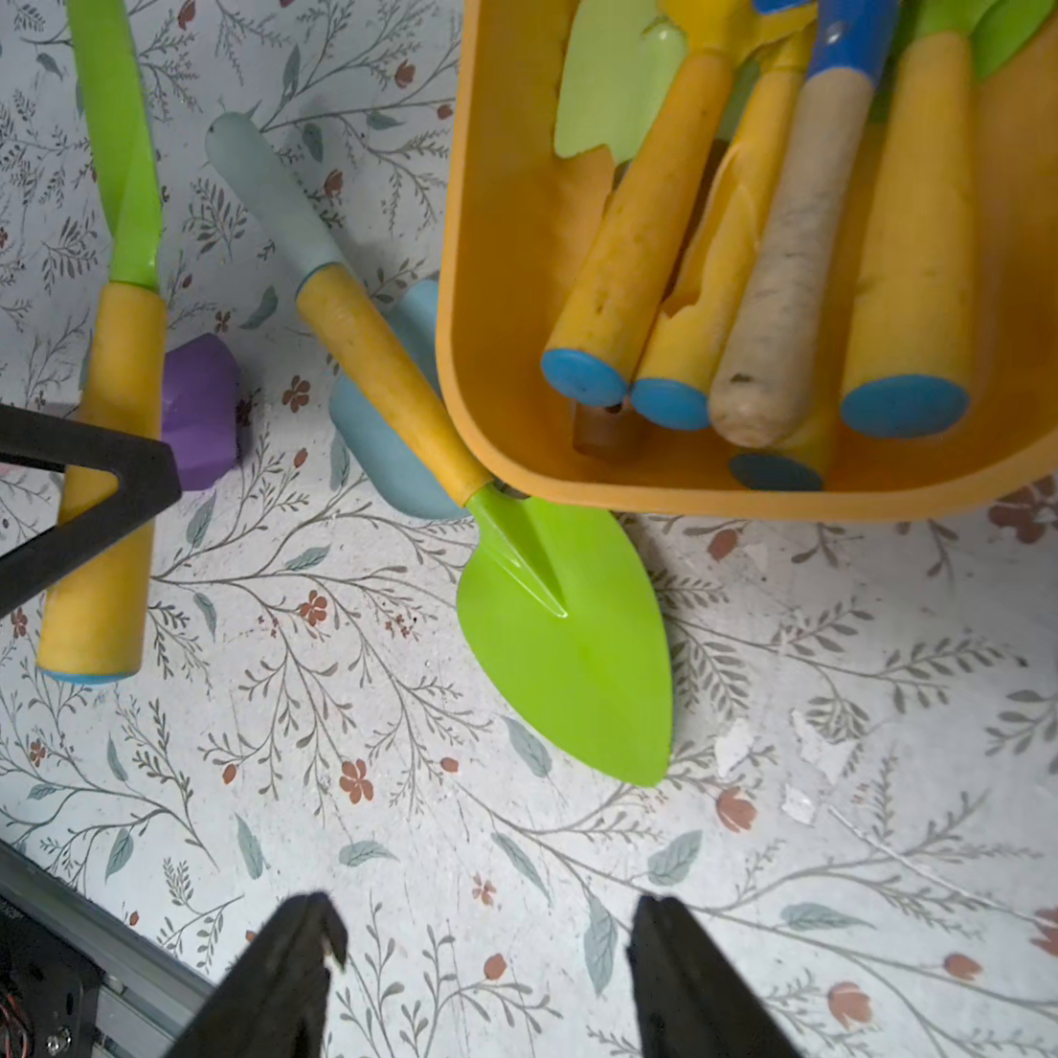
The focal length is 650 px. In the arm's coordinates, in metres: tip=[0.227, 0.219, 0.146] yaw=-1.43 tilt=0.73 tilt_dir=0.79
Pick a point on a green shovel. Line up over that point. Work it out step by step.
Green shovel: pixel (556, 596)
Spot straight below the gripper: (688, 764)
Error right in the picture ≈ -0.045 m
Error up in the picture ≈ 0.054 m
Picture right, in the arm's axes = (cos(yaw), sin(yaw)) = (cos(-1.43), sin(-1.43)) = (0.140, -0.990)
Picture up, in the arm's axes = (-sin(yaw), cos(yaw)) = (0.990, 0.140)
Move = error right × picture right + error up × picture up = -0.045 × (0.140, -0.990) + 0.054 × (0.990, 0.140) = (0.047, 0.052) m
New position = tip + move = (0.227, 0.219) + (0.047, 0.052) = (0.274, 0.271) m
Distance to move = √(0.047² + 0.052²) = 0.070 m
Lined up before the move (within 0.02 m)? 0.070 ≥ 0.02, so no
